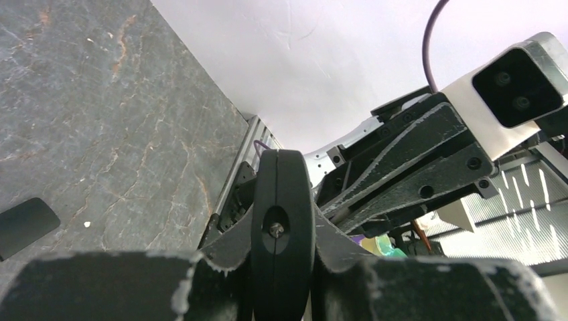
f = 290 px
What's the camera's distance to the spot at [548, 184]?
3.361 m.
How far off is the spot at [339, 123] from whoever took this picture?
0.819 m.
How much distance separates the camera from the spot at [393, 67]?
0.709 m.
How far away from the viewer does the spot at [366, 116] sit?
0.795 m.
When you look at this picture and think about how far things are from the camera, which would you say is nearer, the spot at [489, 105] or the spot at [191, 151]?
The spot at [489, 105].
What distance is the spot at [501, 128] from the camera at?
0.186 m.
Estimate the true distance between the spot at [489, 105] and the spot at [339, 123].
0.636 m.
